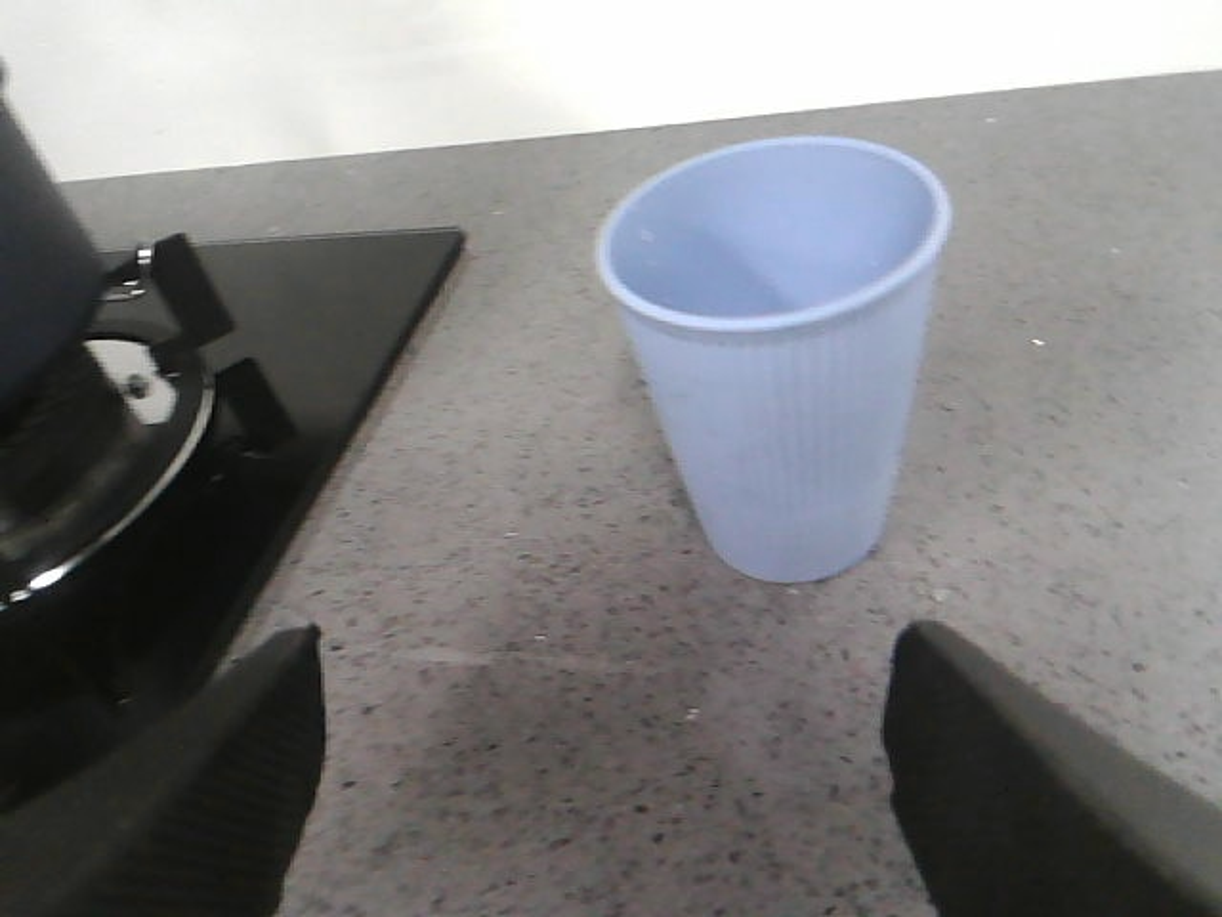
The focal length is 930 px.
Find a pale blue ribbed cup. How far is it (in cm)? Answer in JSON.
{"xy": [770, 266], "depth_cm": 26.7}
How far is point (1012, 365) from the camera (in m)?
0.323
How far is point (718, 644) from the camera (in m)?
0.264
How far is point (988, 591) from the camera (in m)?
0.260
